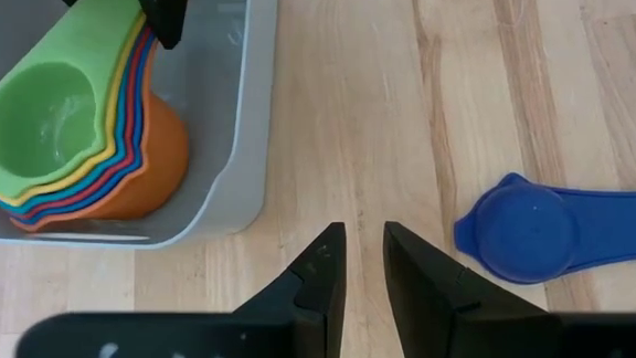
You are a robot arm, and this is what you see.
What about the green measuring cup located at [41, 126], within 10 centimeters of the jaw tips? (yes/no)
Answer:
No.
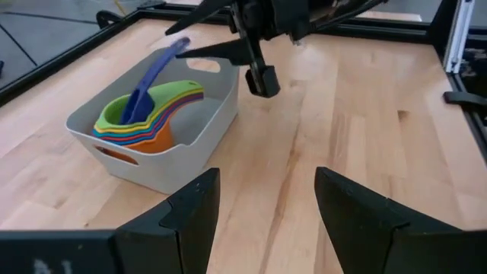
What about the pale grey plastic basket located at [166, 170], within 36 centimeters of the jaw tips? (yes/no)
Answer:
Yes.
